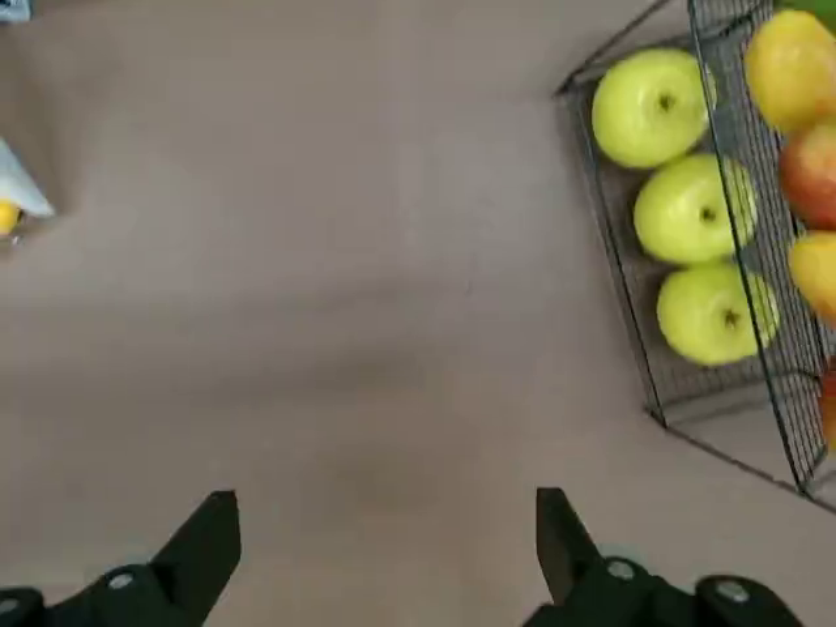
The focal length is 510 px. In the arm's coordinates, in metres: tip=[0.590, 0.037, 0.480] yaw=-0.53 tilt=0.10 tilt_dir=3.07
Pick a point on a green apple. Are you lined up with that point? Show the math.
Green apple: pixel (681, 216)
Going straight down, the gripper lands at: (447, 299)
Gap right in the picture ≈ 0.231 m
Gap up in the picture ≈ 0.095 m
Picture right, in the arm's axes = (cos(yaw), sin(yaw)) = (cos(-0.53), sin(-0.53)) = (0.863, -0.506)
Picture up, in the arm's axes = (-sin(yaw), cos(yaw)) = (0.506, 0.863)
Move = gap right * picture right + gap up * picture up = 0.231 * (0.863, -0.506) + 0.095 * (0.506, 0.863) = (0.247, -0.035) m
Goal = tip + move = (0.590, 0.037) + (0.247, -0.035) = (0.837, 0.002) m
Distance to move = sqrt(0.247^2 + (-0.035)^2) = 0.249 m
Lined up (within 0.02 m)? 0.249 >= 0.02, so no
